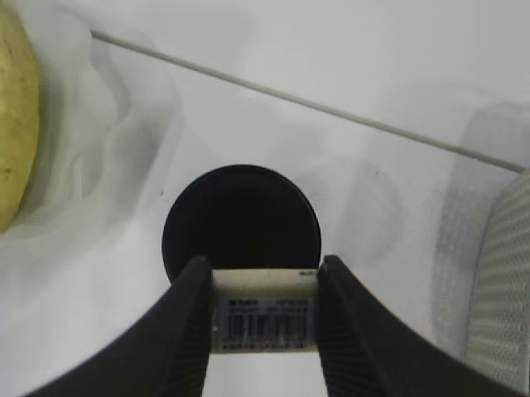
Determine the left-right offset of the plate at column 107, row 124 from the fingertips.
a: 11.2 cm left
b: 11.2 cm right
Answer: a
Determine the left-right offset of the basket at column 505, row 280 from the fingertips.
a: 15.1 cm left
b: 15.1 cm right
Answer: b
In the wrist-mounted camera's frame, is an up or a down shift needed to point at the basket at column 505, row 280?
a: up
b: down
Answer: b
Would the gripper still be short of the plate at column 107, row 124 after advancing 46 cm in the direction it points?
a: Yes
b: No
Answer: b
With depth held fixed, what translation aligns the gripper with the white eraser at column 266, row 324 (cm)?
Answer: 0.1 cm right, then 0.9 cm down
If we only count the gripper's forward direction, how far is the basket at column 505, row 280 from the fingertips?
a: 10.1 cm
b: 17.6 cm
Answer: a
